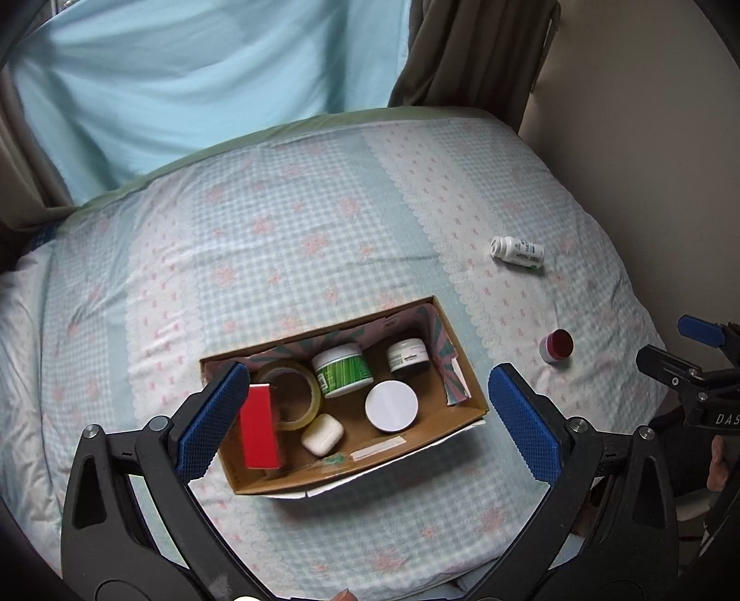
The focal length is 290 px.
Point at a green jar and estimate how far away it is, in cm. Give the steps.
Location: (342, 369)
Edges: (333, 347), (350, 392)
Span in pixels = √((350 − 333)² + (392 − 347)²) = 48 px
True span ≈ 6.0 cm
Distance from the camera = focal length × true span / span in pixels = 290 × 6.0 / 48 = 36.2 cm
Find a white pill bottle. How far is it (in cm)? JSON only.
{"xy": [517, 251], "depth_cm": 47.4}
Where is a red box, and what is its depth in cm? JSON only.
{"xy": [260, 427], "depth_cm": 28.1}
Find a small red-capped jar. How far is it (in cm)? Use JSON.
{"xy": [555, 347], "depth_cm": 39.8}
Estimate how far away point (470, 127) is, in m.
0.695
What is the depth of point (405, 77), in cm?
69.4
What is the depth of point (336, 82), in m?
0.788
